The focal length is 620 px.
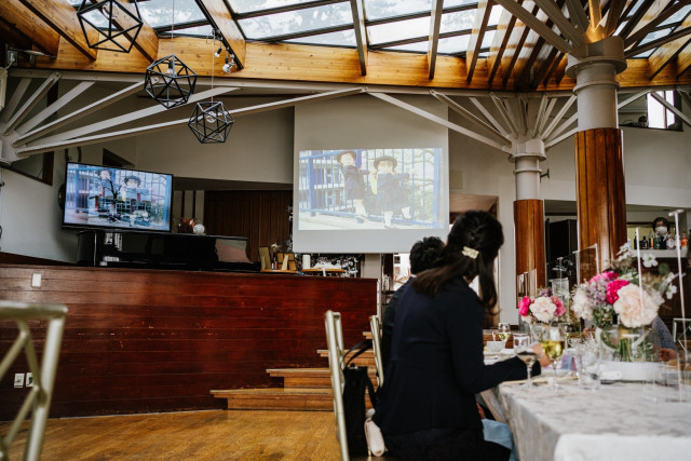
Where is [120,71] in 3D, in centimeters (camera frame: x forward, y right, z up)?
(815, -295, 208)

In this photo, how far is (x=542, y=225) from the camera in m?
9.58

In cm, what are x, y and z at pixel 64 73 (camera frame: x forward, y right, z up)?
(807, -365, 203)

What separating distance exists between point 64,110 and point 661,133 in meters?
10.8

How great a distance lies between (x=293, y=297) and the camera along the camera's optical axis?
6832 millimetres

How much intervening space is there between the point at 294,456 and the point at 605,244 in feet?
11.2

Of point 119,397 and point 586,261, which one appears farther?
point 119,397

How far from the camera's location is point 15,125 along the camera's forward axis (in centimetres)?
769

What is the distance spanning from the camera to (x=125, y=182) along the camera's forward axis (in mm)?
8859

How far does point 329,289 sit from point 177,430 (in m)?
2.45

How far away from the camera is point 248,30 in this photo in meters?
8.61

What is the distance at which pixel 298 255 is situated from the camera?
10977mm

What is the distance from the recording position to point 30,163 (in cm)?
825

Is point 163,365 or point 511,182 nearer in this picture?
point 163,365

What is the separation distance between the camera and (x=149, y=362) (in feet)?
20.0

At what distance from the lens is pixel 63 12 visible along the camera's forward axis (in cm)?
727

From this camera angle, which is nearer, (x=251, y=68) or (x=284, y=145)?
(x=251, y=68)

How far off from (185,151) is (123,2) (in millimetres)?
3536

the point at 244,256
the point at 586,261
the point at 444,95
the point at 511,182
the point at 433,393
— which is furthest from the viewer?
the point at 511,182

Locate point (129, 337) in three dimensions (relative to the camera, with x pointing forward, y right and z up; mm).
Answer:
(6023, -2098, -1036)

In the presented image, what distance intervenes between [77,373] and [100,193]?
3415mm

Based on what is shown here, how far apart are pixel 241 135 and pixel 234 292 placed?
5.00 m

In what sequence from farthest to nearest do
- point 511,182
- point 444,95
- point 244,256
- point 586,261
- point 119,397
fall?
point 511,182, point 444,95, point 244,256, point 119,397, point 586,261
